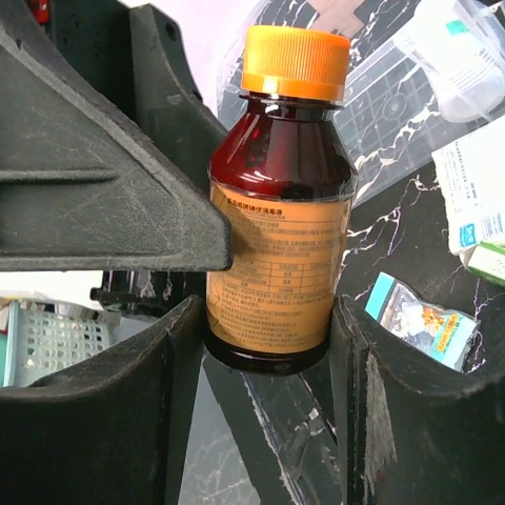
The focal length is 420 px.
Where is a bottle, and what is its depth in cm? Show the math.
Location: (282, 173)
Opposite edges: (277, 374), (287, 28)
Size in the image = sqrt((287 - 277)**2 + (374 - 28)**2) = 346 px
Real size ~ 9.4 cm
Depth = focal length * real size / size in the image = 420 * 9.4 / 346 = 11.4 cm
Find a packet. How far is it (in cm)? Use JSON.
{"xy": [441, 331], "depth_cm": 27.9}
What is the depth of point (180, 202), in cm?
9.9
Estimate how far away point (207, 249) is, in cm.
9.8
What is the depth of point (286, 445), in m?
0.388
